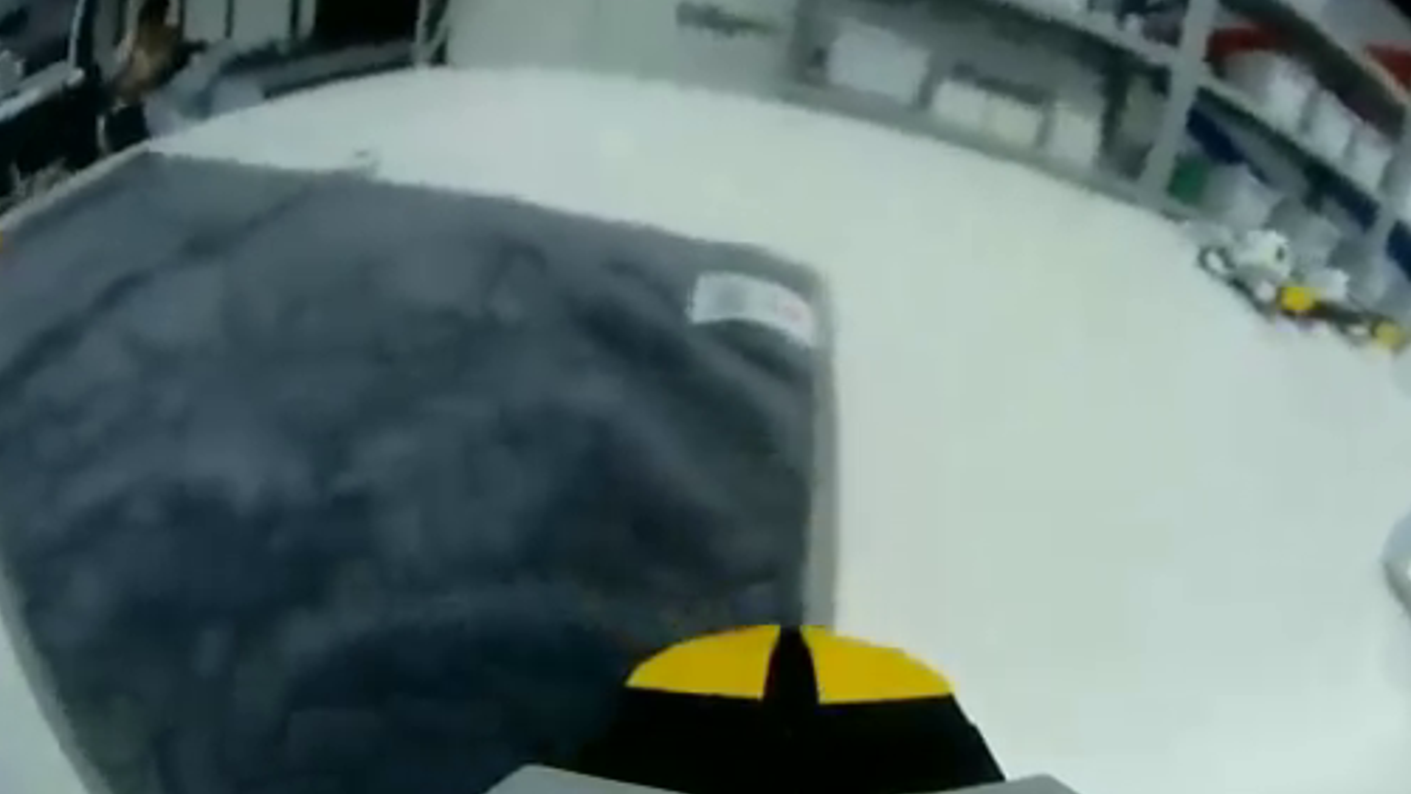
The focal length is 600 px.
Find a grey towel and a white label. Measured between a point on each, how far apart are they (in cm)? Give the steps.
Grey towel: pixel (350, 465), depth ≈ 12.9 cm
White label: pixel (725, 297), depth ≈ 24.5 cm
Gap in the image plane ≈ 10.8 cm
Depth gap = 24.5 − 12.9 = 11.6 cm
Straight-line distance = √(gap in the image plane² + depth gap²) = √(10.8² + 11.6²) = 15.8 cm
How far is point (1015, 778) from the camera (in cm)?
9.7
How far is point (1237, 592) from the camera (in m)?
0.15
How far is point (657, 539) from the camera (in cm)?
13.3
